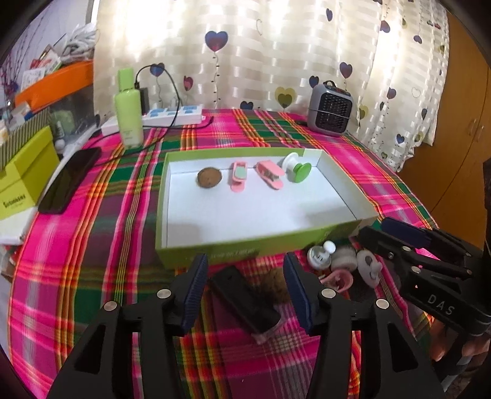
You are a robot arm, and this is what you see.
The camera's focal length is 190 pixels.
[request] A point further along the ray from the brown ball at (208, 176) past the green bottle at (126, 100) lies on which side of the green bottle at (126, 100), right or left?
1. right
2. left
[reply] 2
[request] If the brown ball at (208, 176) were turned to face the green bottle at (126, 100), would it be facing to the right or left in the photo?
1. right
2. left
[reply] 2
